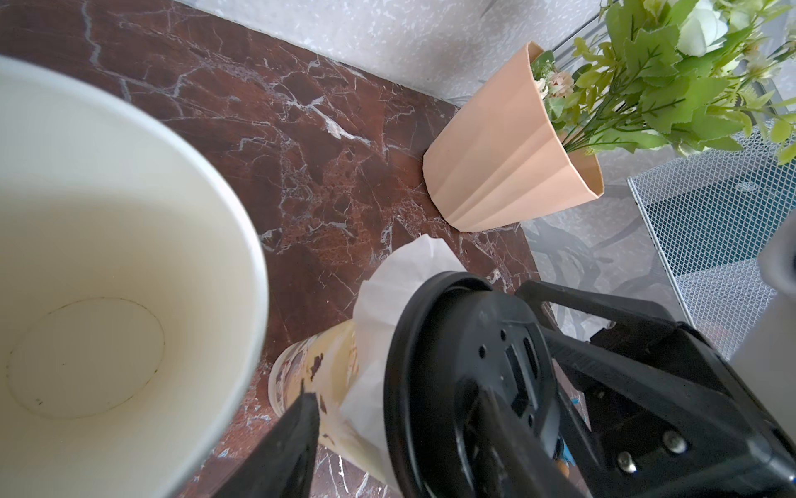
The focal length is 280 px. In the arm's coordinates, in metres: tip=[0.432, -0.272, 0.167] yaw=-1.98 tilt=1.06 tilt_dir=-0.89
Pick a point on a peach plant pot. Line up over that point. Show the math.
Peach plant pot: pixel (501, 175)
Spot straight below the gripper: (396, 406)
Error right in the image ≈ 0.201 m
Error up in the image ≈ 0.213 m
Image right, in the arm's axes = (cos(yaw), sin(yaw)) = (cos(-1.98), sin(-1.98)) = (-0.398, -0.917)
Image up, in the arm's axes = (-sin(yaw), cos(yaw)) = (0.917, -0.398)
Move = error right · image right + error up · image up = 0.201 · (-0.398, -0.917) + 0.213 · (0.917, -0.398) = (0.115, -0.269) m
Target = tip + move = (0.432, -0.272) + (0.115, -0.269) = (0.547, -0.541) m
Length of the move = √(0.115² + (-0.269)²) = 0.293 m
Lined up to begin with (within 0.02 m)? 0.293 ≥ 0.02, so no
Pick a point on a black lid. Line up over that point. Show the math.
Black lid: pixel (468, 345)
Spot straight below the gripper: (396, 406)
Error right in the image ≈ 0.012 m
Error up in the image ≈ 0.017 m
Image right, in the arm's axes = (cos(yaw), sin(yaw)) = (cos(-1.98), sin(-1.98)) = (-0.398, -0.917)
Image up, in the arm's axes = (-sin(yaw), cos(yaw)) = (0.917, -0.398)
Move = error right · image right + error up · image up = 0.012 · (-0.398, -0.917) + 0.017 · (0.917, -0.398) = (0.011, -0.018) m
Target = tip + move = (0.432, -0.272) + (0.011, -0.018) = (0.443, -0.290) m
Length of the move = √(0.011² + (-0.018)²) = 0.021 m
Lined up to begin with (within 0.02 m)? 0.021 ≥ 0.02, so no
